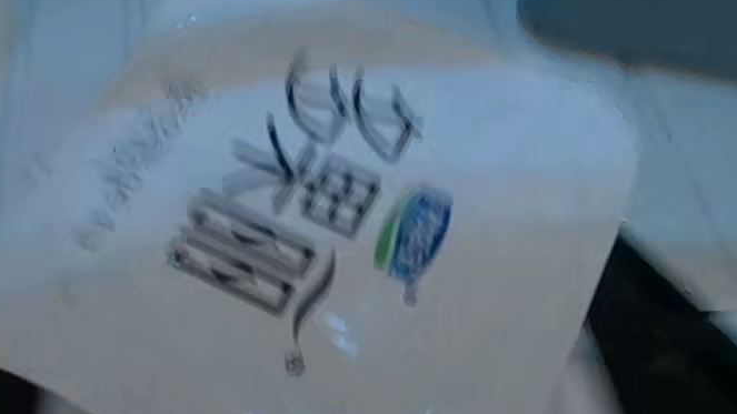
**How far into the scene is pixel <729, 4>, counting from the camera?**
Around 162 mm.

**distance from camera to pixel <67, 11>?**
Around 176 mm.

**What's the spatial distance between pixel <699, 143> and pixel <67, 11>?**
Around 153 mm.

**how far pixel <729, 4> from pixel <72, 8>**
Around 146 mm.

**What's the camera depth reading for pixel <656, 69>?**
Around 187 mm.

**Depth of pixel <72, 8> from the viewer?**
Around 177 mm.

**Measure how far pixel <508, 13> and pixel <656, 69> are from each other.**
Around 37 mm.

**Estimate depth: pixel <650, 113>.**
Around 182 mm.

